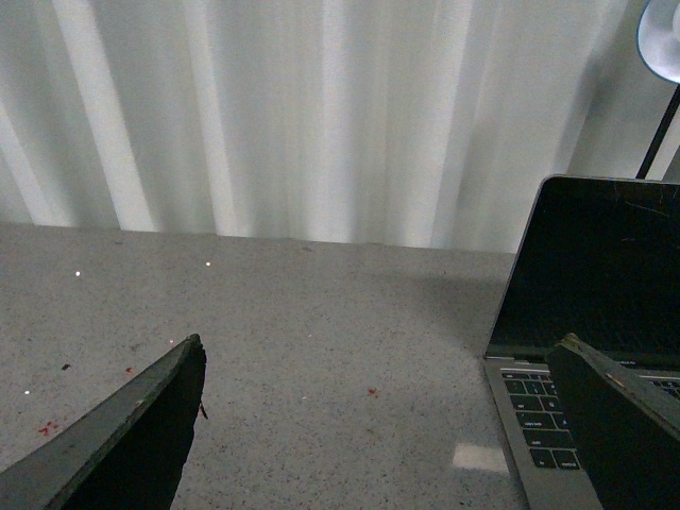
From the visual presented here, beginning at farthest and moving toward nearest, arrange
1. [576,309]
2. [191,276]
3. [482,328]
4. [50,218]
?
[50,218], [191,276], [482,328], [576,309]

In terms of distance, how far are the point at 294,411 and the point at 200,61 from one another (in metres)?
0.42

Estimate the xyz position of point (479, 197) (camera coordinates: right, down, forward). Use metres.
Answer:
(0.211, -0.097, 0.639)

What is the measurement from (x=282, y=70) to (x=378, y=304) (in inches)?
12.36

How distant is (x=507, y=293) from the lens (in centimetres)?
38.2

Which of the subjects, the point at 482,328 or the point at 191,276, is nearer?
the point at 482,328

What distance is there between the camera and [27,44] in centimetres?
53.0

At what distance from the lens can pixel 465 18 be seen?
0.47m

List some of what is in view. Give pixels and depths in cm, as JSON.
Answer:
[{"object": "laptop", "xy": [584, 288], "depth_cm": 37.6}]

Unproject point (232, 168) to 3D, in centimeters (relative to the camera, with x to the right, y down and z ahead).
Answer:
(-14.8, -12.7, 57.9)

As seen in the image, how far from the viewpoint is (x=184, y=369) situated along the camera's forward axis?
85 mm

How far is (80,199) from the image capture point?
653mm

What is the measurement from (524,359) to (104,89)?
0.59m

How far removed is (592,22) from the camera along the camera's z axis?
1.553ft

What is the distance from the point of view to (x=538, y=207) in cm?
33.3

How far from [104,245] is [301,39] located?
39.6cm

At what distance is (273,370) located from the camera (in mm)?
419

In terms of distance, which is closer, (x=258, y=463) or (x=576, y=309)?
(x=258, y=463)
